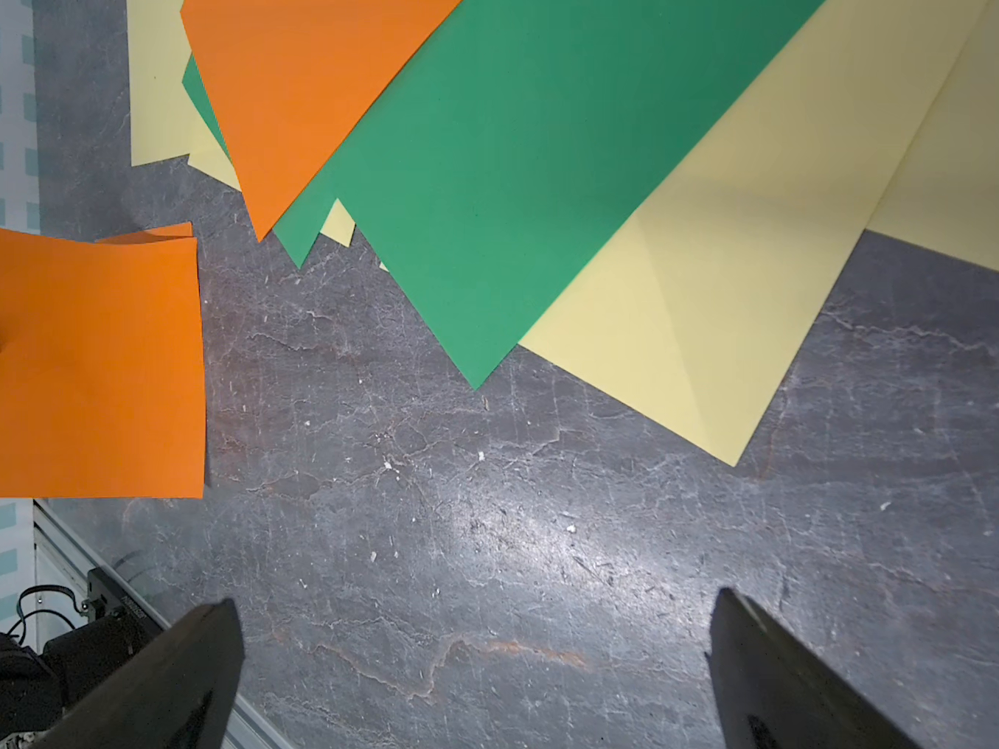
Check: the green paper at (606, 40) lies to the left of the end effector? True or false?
False

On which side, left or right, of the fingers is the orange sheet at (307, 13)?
left

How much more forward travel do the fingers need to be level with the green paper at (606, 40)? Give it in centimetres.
16.7

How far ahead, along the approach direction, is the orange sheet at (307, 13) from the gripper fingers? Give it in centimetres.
28.5

